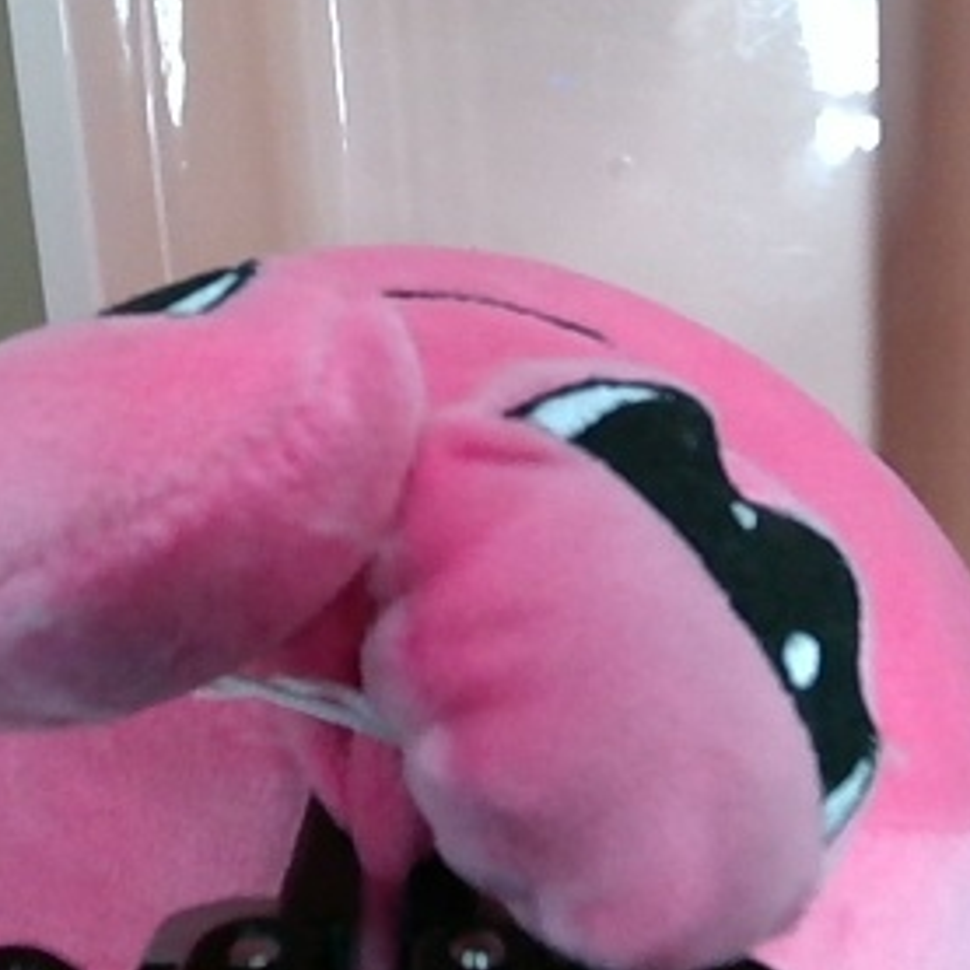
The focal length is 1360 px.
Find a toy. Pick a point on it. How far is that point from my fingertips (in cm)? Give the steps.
Where the fingertips would meet: pixel (409, 856), depth ~ 16.4 cm
Toy: pixel (456, 548), depth ~ 11.5 cm
Ahead = object depth - fingertip depth = 11.5 - 16.4 = -4.9 cm
Right of the fingertips ~ 0.7 cm
Down from the fingertips ~ -4.4 cm
Straight-line distance = sqrt(ahead**2 + right**2 + down**2) = sqrt((-4.9)**2 + 0.7**2 + (-4.4)**2) = 6.6 cm
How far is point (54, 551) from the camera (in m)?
0.108
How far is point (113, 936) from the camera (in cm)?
14.3
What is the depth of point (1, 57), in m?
0.393
